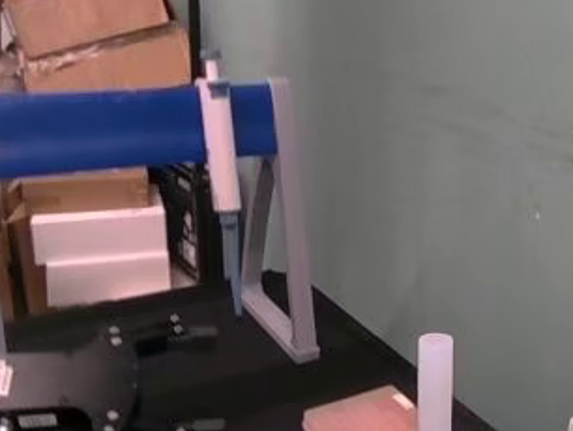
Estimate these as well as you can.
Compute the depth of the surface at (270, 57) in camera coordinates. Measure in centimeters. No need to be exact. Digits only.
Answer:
160
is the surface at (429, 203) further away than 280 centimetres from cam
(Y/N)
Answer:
N
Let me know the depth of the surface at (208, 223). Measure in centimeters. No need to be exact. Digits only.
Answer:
133
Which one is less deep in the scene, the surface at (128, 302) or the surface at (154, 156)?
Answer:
surface at (154, 156)
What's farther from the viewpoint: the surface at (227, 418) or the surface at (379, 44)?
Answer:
surface at (379, 44)
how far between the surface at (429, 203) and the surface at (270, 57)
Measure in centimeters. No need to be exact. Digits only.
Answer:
62
